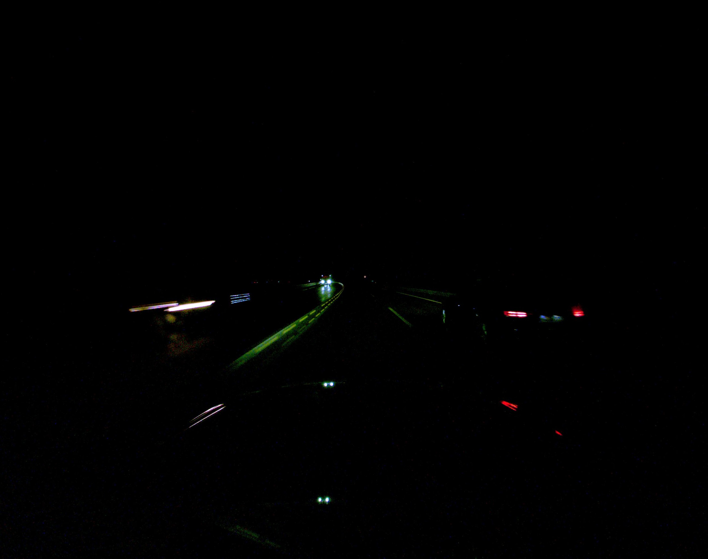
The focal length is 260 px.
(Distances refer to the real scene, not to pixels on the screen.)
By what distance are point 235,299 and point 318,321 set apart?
430 cm

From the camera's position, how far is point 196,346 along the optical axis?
6308mm

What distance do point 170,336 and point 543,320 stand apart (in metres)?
9.09

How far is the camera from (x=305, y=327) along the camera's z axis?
7.93 meters

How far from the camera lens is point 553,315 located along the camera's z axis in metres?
4.26

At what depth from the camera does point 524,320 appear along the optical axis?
464 cm

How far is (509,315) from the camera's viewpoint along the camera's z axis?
5.01m

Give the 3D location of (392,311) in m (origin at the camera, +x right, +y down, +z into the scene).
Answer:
(1.60, 1.60, 12.71)

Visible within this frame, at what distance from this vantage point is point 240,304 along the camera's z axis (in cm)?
1222

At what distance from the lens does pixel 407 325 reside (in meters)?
8.78

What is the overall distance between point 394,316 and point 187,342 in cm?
725

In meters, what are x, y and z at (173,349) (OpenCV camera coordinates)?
(-4.29, 1.62, 6.12)

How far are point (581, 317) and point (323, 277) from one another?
72174 mm

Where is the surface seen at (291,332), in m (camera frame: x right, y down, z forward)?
(-1.63, 1.29, 6.39)

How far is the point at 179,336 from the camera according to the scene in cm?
747

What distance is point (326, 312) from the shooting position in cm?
1278
